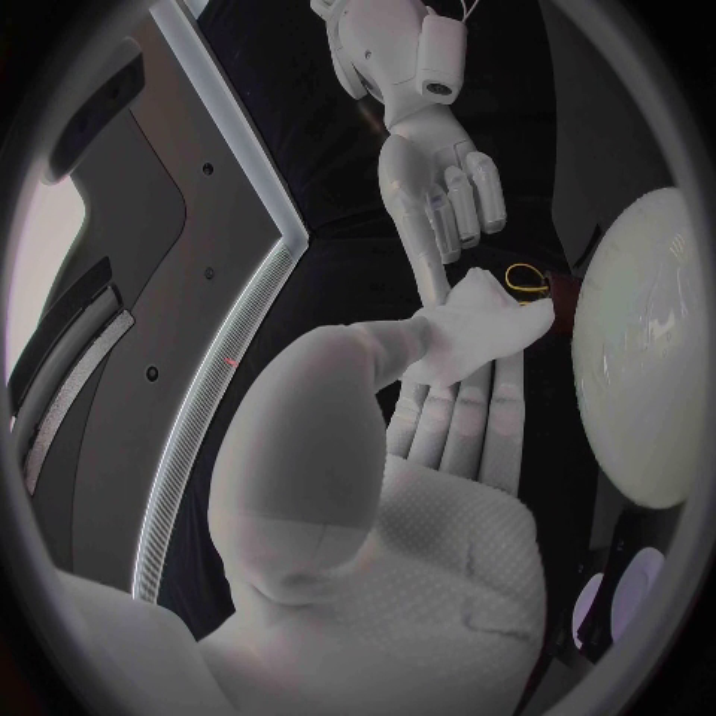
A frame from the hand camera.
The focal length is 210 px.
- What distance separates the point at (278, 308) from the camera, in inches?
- 53.4 in.
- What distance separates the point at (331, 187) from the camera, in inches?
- 42.9 in.
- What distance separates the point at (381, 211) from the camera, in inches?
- 41.7 in.
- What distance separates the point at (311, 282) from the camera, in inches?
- 49.9 in.
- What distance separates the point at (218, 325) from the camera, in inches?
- 46.0 in.
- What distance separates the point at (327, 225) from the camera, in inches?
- 53.6 in.
